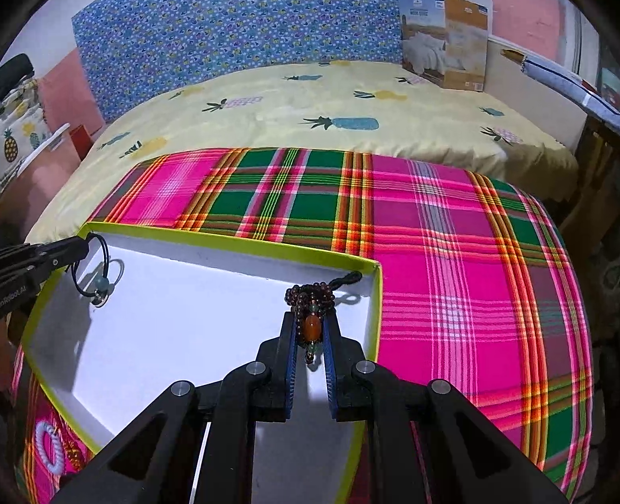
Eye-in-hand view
**Question:** How far away does the point at (272, 215) sit from the point where this was shot? Measure in cm.
**Answer:** 20.1 cm or so.

**Question:** How far away does the point at (295, 160) sit from the point where this was shot? Measure in cm.
**Answer:** 24.7 cm or so.

**Question:** How far away does the point at (426, 286) sit from the point where this was shot? Measure in cm.
**Answer:** 14.9 cm or so.

